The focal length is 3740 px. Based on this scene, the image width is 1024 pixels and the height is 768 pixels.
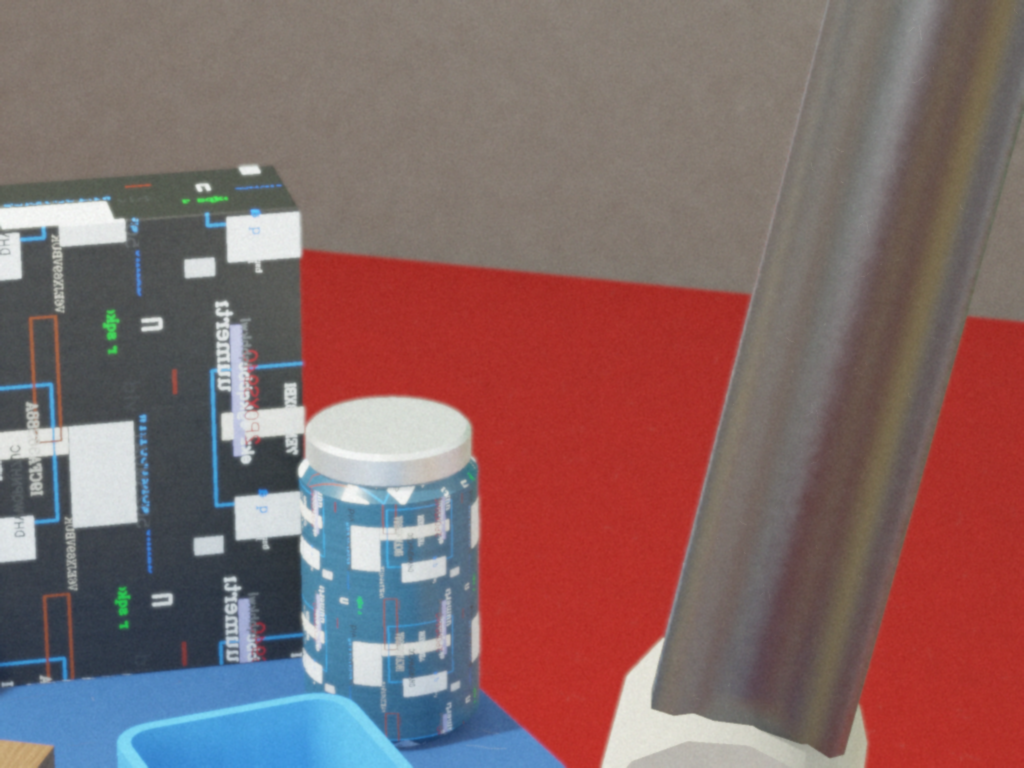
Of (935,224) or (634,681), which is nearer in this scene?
(935,224)

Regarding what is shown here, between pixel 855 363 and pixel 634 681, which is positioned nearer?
pixel 855 363

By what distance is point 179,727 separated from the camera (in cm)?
148.6

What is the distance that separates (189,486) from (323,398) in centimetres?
201.6

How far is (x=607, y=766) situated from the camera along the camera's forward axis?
109.8 centimetres

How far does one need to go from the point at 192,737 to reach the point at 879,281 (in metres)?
0.543

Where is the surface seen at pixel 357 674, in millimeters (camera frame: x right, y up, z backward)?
(-65, -123, -1580)

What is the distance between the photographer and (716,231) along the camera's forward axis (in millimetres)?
3925

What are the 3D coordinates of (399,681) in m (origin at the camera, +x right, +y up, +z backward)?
(-0.047, -0.126, -1.578)

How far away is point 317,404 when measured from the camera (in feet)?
11.936

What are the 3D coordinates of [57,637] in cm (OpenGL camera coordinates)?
(-20.0, -11.2, -164.8)

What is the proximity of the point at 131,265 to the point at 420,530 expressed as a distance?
0.172 metres

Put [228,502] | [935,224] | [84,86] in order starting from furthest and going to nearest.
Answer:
[84,86] → [228,502] → [935,224]

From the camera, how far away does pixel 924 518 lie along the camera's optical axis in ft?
11.059

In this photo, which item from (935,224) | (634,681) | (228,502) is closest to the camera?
(935,224)

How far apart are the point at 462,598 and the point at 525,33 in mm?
2375

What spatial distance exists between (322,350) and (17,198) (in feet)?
7.100

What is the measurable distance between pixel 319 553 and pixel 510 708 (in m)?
1.449

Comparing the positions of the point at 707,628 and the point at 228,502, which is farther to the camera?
the point at 228,502

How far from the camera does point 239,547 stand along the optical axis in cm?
165.3

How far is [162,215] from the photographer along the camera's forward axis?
159.4 centimetres

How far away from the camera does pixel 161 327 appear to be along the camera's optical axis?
5.278ft

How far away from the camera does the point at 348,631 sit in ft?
5.165
